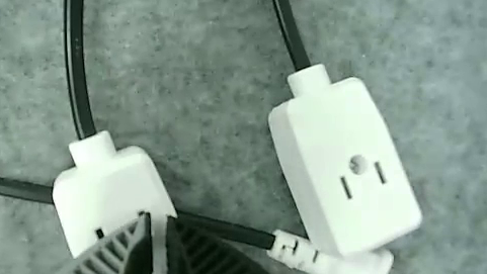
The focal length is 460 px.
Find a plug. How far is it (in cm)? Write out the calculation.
Position in the image: (351, 190)
Edge pixels: (303, 70), (374, 249)
Size in pixels = √((374 − 303)² + (249 − 70)²) = 193 px
True size ≈ 5.7 cm
Depth = focal length × true size / size in pixels = 460 × 5.7 / 193 = 13.6 cm
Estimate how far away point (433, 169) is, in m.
0.164
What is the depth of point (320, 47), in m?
0.150
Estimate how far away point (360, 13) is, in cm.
15.2
